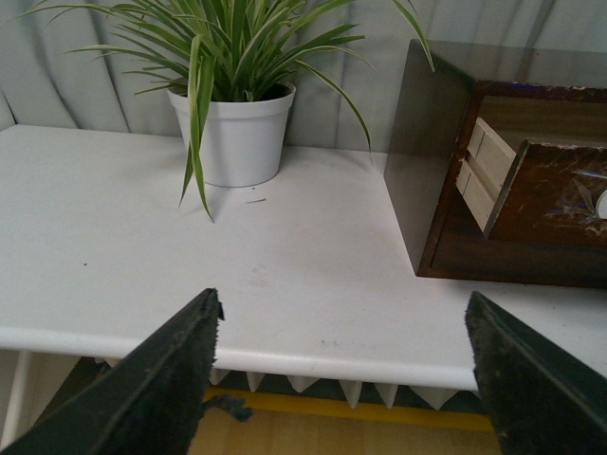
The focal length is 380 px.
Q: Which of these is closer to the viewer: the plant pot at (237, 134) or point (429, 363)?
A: point (429, 363)
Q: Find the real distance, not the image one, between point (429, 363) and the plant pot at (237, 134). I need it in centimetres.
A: 36.1 cm
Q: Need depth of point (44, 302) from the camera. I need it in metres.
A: 0.353 m
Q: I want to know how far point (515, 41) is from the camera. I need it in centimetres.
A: 56.7 cm
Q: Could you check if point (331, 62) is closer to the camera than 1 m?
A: yep
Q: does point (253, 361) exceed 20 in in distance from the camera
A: nope
